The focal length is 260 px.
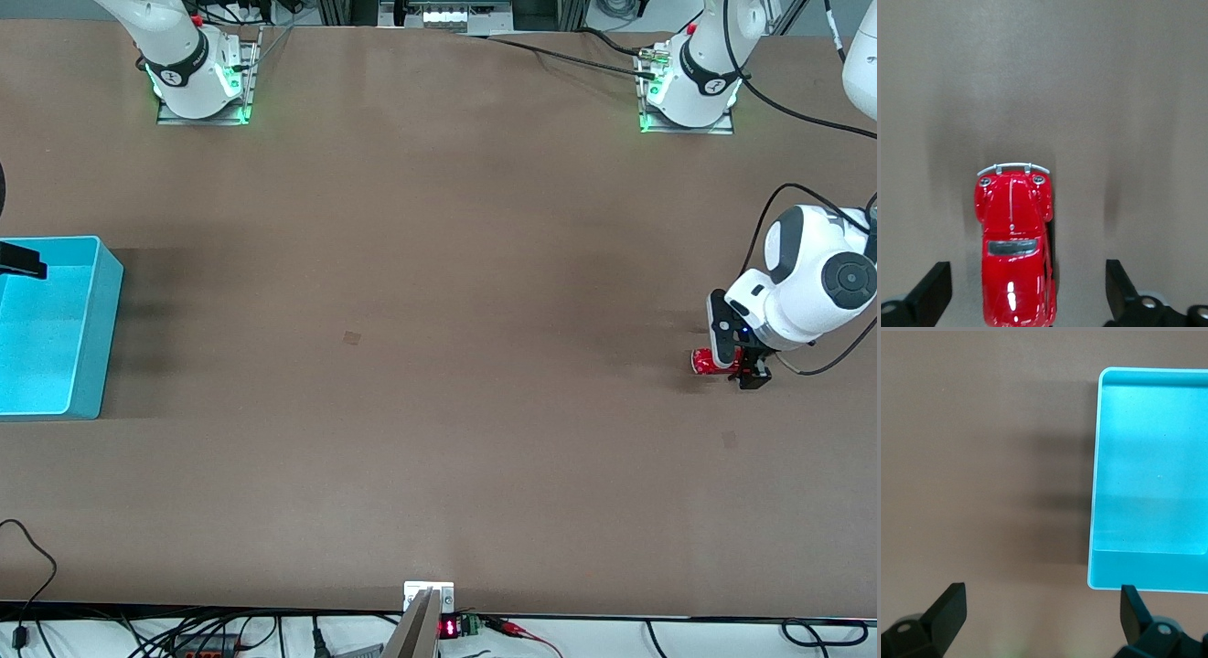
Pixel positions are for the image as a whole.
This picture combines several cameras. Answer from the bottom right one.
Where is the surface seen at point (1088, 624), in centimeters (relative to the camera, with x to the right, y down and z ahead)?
(9.6, 28.4, 56.4)

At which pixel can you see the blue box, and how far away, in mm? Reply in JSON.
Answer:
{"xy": [1163, 482], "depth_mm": 443}

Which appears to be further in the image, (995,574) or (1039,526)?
(995,574)

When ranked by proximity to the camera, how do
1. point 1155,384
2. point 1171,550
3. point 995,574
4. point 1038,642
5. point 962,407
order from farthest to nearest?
1. point 1038,642
2. point 995,574
3. point 1171,550
4. point 962,407
5. point 1155,384

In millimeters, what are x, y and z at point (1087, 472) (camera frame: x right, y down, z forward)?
(75, -38, 453)

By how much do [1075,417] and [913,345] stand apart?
273 millimetres

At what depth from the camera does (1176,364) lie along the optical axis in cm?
38.1

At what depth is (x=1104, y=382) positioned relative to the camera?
0.400 m

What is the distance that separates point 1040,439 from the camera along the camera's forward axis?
1.457ft

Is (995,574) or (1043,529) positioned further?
(995,574)

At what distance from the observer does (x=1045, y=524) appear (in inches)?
19.48

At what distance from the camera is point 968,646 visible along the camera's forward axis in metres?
0.624

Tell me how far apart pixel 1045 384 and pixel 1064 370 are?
0.035m

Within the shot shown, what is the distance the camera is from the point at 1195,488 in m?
0.440

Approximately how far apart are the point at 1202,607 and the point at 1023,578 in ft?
1.225

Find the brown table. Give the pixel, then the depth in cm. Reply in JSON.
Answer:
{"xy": [966, 433], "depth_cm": 45.6}

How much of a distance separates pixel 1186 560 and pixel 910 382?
0.566 m

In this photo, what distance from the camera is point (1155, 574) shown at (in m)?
0.430

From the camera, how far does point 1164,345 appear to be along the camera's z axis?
37.5 centimetres
